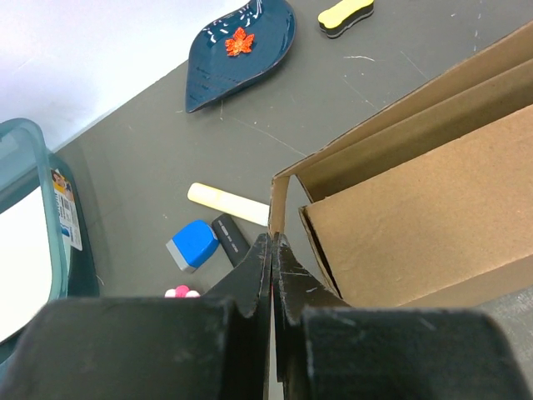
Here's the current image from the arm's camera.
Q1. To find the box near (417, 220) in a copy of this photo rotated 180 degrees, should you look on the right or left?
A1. left

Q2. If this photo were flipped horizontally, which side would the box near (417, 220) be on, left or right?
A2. left

